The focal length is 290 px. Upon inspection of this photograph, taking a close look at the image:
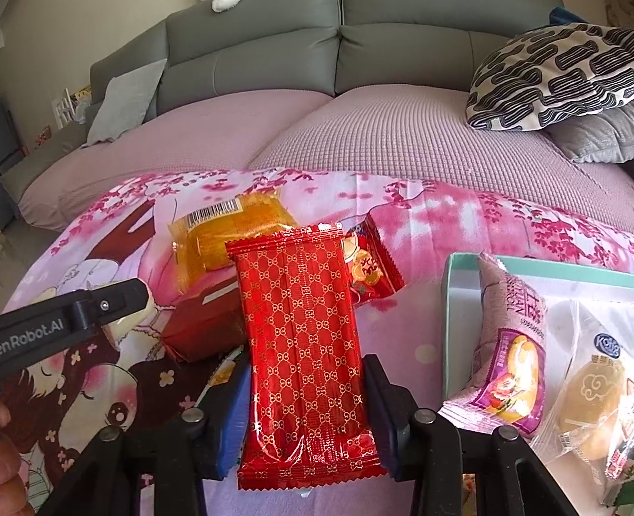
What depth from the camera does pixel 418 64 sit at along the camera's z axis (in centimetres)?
64.7

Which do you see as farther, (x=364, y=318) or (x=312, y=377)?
(x=364, y=318)

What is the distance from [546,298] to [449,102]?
47.3 centimetres

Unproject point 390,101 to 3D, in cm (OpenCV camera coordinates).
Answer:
(15.0, -31.6, 51.3)

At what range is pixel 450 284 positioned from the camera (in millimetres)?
183

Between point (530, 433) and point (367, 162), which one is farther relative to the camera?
point (367, 162)

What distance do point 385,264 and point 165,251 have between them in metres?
0.203

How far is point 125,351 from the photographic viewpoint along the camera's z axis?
18.0cm

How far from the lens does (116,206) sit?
34.4 centimetres

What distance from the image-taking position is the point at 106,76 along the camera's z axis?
1.047m

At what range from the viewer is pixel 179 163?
0.474 metres

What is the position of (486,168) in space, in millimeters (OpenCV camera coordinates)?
(211, -116, 306)

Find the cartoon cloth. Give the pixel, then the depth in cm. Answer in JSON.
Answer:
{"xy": [418, 215], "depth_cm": 24.5}

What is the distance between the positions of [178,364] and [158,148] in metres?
0.583

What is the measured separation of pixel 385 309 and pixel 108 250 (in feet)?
0.932

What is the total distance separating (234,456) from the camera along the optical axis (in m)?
0.069

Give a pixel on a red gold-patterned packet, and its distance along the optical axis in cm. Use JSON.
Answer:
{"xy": [304, 353], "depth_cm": 10.9}

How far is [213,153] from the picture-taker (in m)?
0.486
